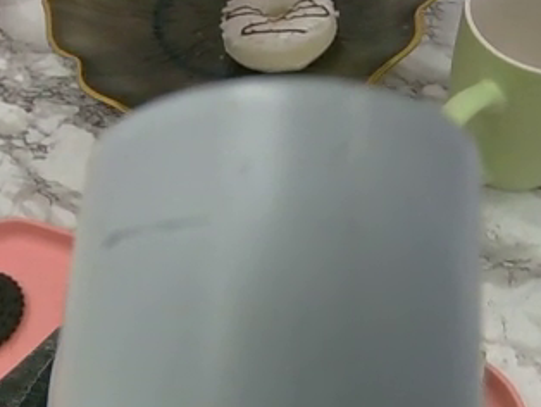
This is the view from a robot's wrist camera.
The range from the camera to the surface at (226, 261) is 3 in.
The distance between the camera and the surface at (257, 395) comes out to 3 in.
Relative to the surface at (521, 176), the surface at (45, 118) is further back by 3 in.
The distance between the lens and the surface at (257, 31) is 16 in.
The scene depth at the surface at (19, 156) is 16 in.
